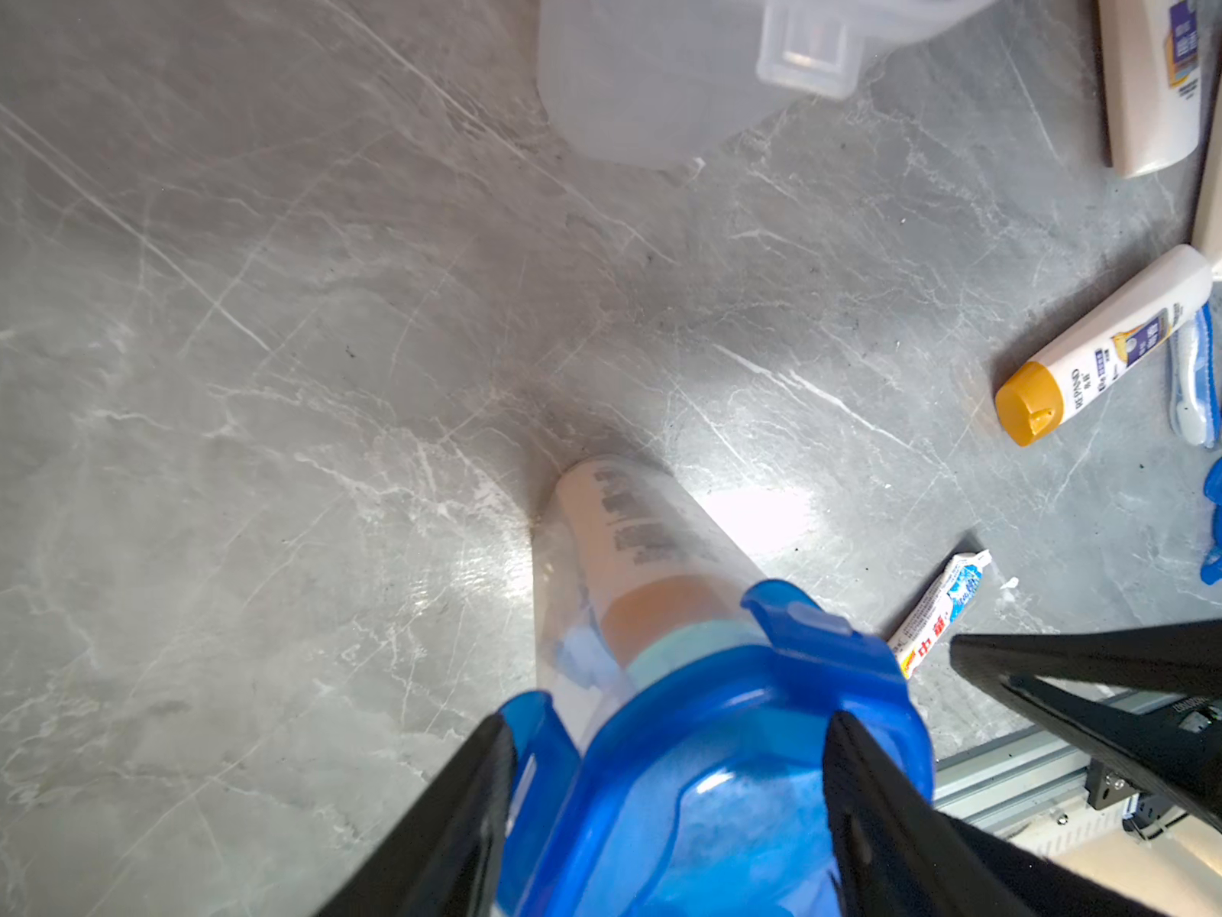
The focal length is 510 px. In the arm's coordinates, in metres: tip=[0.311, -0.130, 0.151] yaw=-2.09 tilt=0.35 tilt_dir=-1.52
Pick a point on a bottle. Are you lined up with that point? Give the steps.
Bottle: at (1148, 30)
Going straight down, the gripper lands at: (672, 741)
Offset right in the picture ~ 0.246 m
Offset up in the picture ~ 0.173 m
Picture right, in the arm's axes = (cos(yaw), sin(yaw)) = (cos(-2.09), sin(-2.09)) = (-0.496, -0.868)
Picture up, in the arm's axes = (-sin(yaw), cos(yaw)) = (0.868, -0.496)
Move = offset right * picture right + offset up * picture up = 0.246 * (-0.496, -0.868) + 0.173 * (0.868, -0.496) = (0.028, -0.299) m
Target = tip + move = (0.311, -0.130) + (0.028, -0.299) = (0.339, -0.429) m
Length of the move = sqrt(0.028**2 + (-0.299)**2) = 0.300 m
Lined up (within 0.02 m)? 0.300 >= 0.02, so no
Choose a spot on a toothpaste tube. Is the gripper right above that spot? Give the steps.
Toothpaste tube: at (959, 581)
Going straight down, the gripper lands at: (672, 741)
Offset right in the picture ~ 0.215 m
Offset up in the picture ~ -0.078 m, after correcting for the viewing angle (in raw pixels, the point is above the landing spot)
Picture right, in the arm's axes = (cos(yaw), sin(yaw)) = (cos(-2.09), sin(-2.09)) = (-0.496, -0.868)
Picture up, in the arm's axes = (-sin(yaw), cos(yaw)) = (0.868, -0.496)
Move = offset right * picture right + offset up * picture up = 0.215 * (-0.496, -0.868) + (-0.078) * (0.868, -0.496) = (-0.174, -0.148) m
Target = tip + move = (0.311, -0.130) + (-0.174, -0.148) = (0.137, -0.278) m
Length of the move = sqrt((-0.174)**2 + (-0.148)**2) = 0.228 m
Lined up (within 0.02 m)? 0.228 >= 0.02, so no
